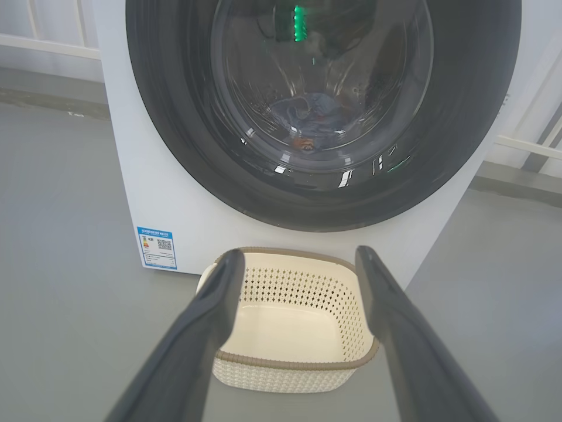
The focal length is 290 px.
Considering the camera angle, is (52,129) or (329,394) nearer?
(329,394)

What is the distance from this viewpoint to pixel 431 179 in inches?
15.76

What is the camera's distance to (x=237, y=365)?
385 mm

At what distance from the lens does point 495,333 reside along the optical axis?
23.69 inches

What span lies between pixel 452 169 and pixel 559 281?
0.766m

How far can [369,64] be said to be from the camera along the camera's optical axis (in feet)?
1.255

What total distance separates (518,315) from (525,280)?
0.180m

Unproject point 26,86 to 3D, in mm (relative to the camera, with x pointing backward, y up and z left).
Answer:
(-1042, 443, 904)

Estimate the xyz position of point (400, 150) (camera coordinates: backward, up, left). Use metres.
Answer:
(-0.405, 0.088, -0.176)

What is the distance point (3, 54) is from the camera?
43.32 inches

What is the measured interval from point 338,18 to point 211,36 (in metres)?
0.166

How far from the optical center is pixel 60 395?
42.8 centimetres

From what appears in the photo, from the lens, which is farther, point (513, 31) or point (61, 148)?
point (61, 148)

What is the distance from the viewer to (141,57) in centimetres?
35.0

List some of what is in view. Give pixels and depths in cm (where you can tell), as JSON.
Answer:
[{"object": "clothes", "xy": [311, 113]}, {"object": "basket", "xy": [291, 375], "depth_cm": 39.2}, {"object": "door", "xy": [478, 116], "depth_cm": 34.7}]

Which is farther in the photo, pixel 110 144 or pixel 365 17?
pixel 110 144

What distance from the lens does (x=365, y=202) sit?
17.13 inches

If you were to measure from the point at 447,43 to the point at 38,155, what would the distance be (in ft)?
3.568
